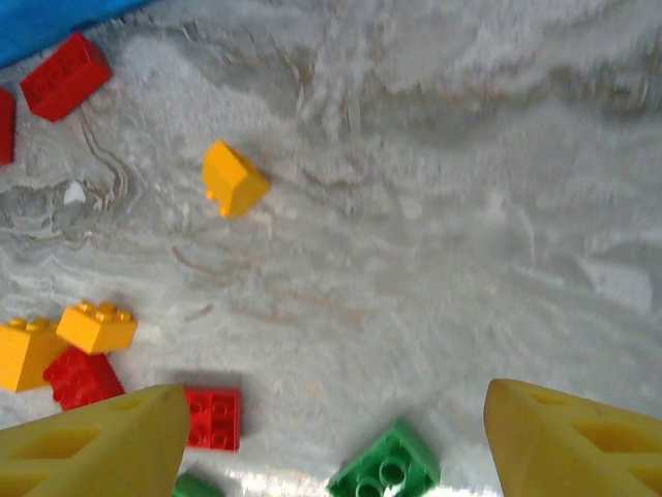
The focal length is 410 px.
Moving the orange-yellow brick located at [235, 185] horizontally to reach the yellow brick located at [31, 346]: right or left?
Left
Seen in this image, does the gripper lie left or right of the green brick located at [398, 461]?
Left
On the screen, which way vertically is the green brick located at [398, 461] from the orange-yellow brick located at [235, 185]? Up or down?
Down
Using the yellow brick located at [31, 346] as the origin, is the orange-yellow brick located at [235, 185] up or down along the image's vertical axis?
Up
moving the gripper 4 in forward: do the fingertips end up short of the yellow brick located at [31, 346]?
Yes
